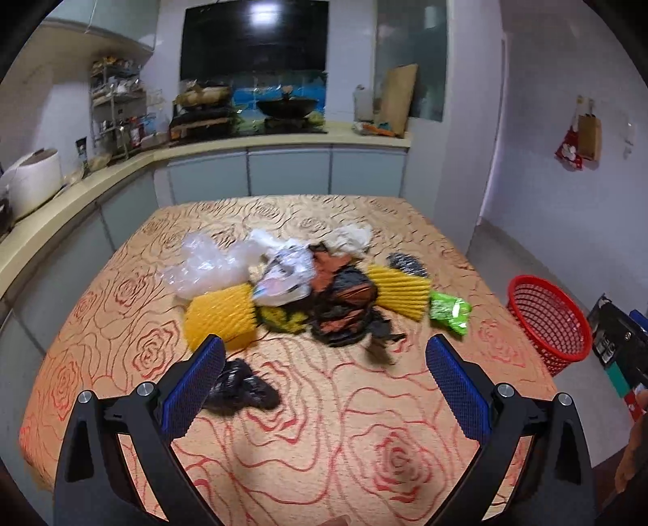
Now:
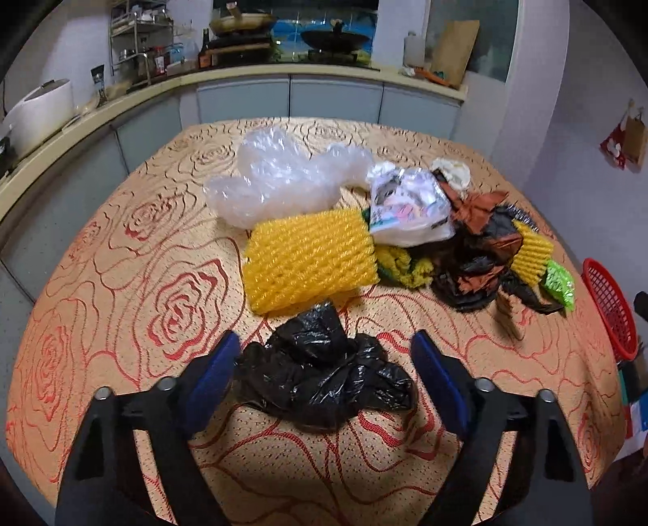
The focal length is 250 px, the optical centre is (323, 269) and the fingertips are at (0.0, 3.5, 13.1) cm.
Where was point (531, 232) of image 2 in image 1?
[406, 275]
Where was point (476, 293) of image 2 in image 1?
[341, 333]
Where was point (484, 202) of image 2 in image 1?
[333, 266]
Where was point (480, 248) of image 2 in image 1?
[332, 300]
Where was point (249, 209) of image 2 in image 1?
[187, 288]
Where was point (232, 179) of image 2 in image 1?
[176, 269]
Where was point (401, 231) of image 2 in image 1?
[270, 296]
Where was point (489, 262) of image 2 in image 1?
[344, 309]
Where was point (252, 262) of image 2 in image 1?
[188, 321]
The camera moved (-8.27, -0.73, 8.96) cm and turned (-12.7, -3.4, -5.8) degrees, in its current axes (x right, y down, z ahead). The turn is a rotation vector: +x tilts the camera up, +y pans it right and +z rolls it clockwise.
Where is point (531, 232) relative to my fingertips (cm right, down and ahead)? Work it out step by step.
Match in image 1: (406, 275)
Lens distortion: too large to triangulate
Depth by eye ≈ 17.1 cm
Right of the camera ≈ 19.4 cm
Down from the camera ≈ -3.4 cm
From the fingertips = (right, down, depth) − fingertips = (19.4, -3.4, 17.1) − (0.0, 3.5, 13.1) = (19.4, -6.9, 4.0) cm
Between the fingers? no
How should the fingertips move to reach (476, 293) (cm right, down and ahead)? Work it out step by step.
Match in image 1: (341, 333)
Lens distortion: too large to triangulate
Depth by eye ≈ 15.8 cm
Right of the camera ≈ 11.2 cm
Down from the camera ≈ 1.8 cm
From the fingertips = (right, down, depth) − fingertips = (11.2, 1.8, 15.8) − (0.0, 3.5, 13.1) = (11.2, -1.7, 2.7) cm
Between the fingers? no
